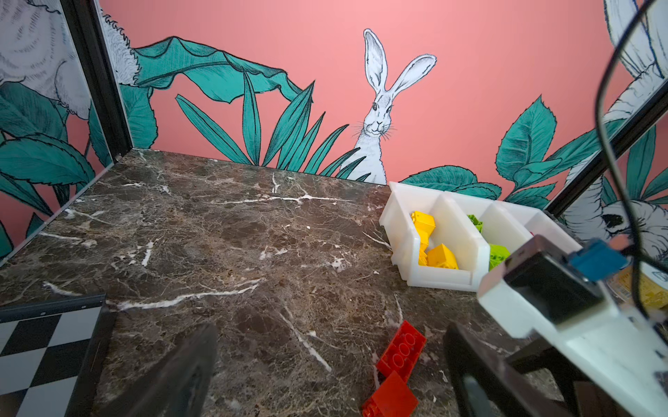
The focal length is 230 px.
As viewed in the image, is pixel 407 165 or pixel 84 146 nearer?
pixel 84 146

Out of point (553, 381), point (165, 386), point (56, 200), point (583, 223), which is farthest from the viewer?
point (583, 223)

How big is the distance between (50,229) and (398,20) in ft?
2.043

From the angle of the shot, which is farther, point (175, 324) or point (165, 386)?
point (175, 324)

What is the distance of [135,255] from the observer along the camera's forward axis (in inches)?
11.94

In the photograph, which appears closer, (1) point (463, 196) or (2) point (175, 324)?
(2) point (175, 324)

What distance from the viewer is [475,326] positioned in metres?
0.348

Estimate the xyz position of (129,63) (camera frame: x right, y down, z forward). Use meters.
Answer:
(-0.360, -0.236, 0.424)

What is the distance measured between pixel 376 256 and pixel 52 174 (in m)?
0.528

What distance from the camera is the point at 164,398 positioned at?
0.219 ft

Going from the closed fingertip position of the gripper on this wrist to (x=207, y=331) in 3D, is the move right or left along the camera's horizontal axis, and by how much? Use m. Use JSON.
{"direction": "left", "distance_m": 0.046}

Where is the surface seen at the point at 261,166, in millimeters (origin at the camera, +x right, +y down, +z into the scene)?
(-150, -74, 527)

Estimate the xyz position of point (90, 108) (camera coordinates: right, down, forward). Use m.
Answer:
(-0.431, -0.159, 0.424)

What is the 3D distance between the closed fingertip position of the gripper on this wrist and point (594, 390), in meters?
0.156

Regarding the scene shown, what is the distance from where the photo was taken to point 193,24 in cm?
40.6

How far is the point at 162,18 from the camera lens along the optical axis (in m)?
0.397

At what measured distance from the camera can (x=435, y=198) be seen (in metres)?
0.473

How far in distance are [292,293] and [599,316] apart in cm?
27.9

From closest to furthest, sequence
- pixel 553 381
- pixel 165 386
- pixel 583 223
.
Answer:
pixel 165 386 < pixel 553 381 < pixel 583 223

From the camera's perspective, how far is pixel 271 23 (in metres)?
0.419

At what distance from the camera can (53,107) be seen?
353mm

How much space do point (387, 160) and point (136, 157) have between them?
0.544 m

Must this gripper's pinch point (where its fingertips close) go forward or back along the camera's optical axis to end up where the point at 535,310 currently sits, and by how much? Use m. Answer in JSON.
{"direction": "forward", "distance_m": 0.025}

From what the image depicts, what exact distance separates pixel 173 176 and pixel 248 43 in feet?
0.881

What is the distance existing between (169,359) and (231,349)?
212 mm

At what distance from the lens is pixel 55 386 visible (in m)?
0.174

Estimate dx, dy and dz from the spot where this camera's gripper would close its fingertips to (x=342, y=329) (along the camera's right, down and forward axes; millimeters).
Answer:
(19, 100, 201)
